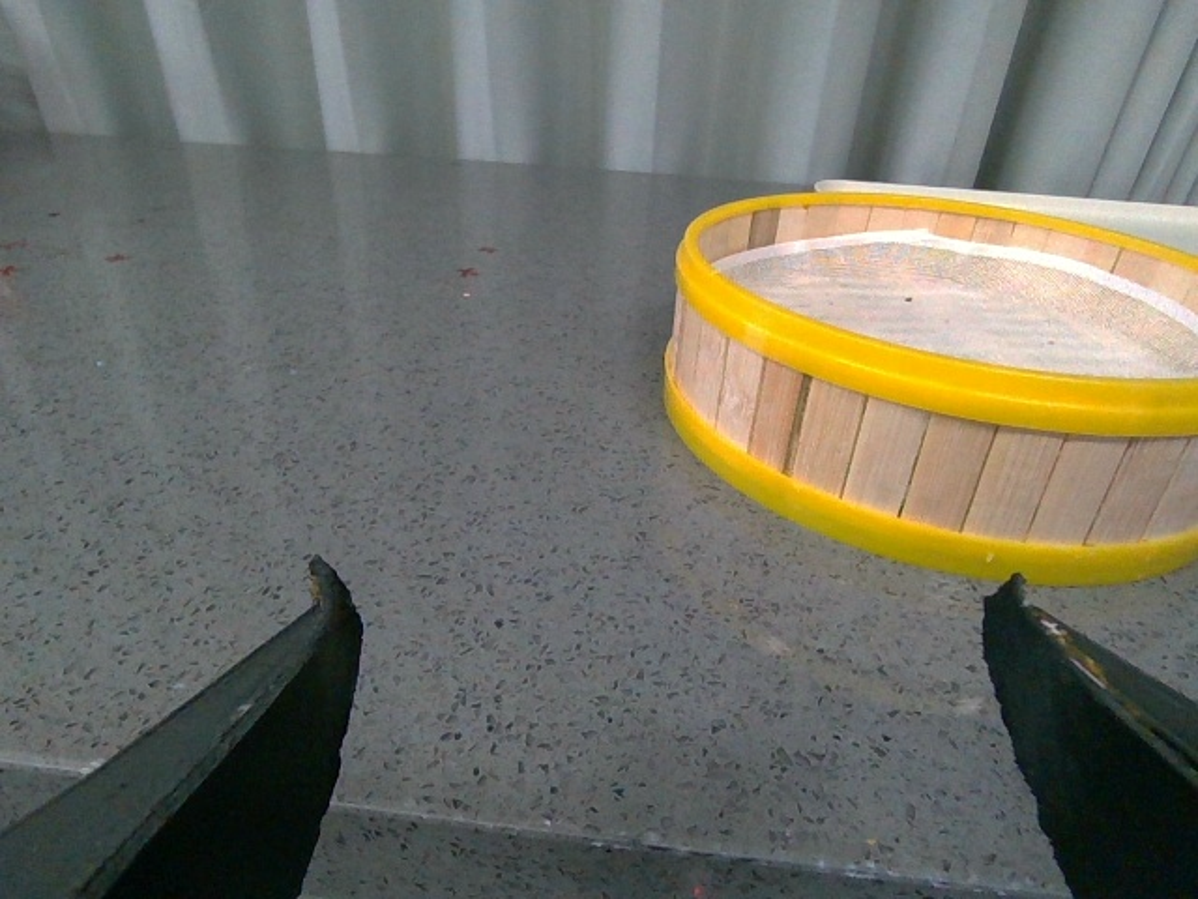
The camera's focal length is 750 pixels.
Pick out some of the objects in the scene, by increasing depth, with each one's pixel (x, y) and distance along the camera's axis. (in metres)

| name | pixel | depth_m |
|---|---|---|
| round wooden tray | [895, 450] | 0.218 |
| gray curtain | [1073, 98] | 0.664 |

